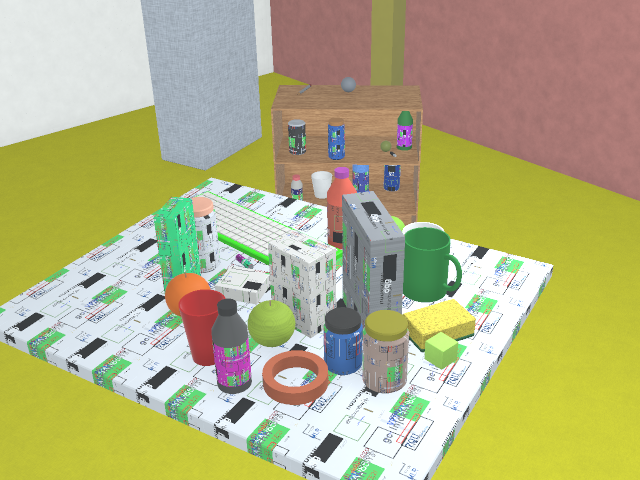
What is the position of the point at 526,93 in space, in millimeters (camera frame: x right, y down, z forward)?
(1009, -716, 3682)

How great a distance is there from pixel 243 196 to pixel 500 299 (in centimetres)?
69.3

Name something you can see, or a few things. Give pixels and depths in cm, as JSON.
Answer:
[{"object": "sponge", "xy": [439, 322], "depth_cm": 129.9}]

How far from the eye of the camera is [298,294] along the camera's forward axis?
4.278ft

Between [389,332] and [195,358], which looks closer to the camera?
[389,332]

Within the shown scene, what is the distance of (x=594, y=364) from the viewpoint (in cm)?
243.8

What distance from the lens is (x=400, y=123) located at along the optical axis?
285.3 cm

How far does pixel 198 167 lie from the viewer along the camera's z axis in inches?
149.89

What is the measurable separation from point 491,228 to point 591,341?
0.81 metres

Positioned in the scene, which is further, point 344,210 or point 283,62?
point 283,62

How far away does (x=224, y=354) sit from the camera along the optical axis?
116.9 cm

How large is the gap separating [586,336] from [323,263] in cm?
159.4

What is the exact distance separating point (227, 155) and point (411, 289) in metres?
2.65

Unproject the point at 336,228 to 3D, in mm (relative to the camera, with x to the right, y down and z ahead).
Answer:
(34, -24, 1571)

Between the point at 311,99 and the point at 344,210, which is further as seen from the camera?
the point at 311,99

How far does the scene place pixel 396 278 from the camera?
1.23m

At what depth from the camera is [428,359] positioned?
49.83 inches

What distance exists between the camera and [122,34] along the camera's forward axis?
14.258 ft
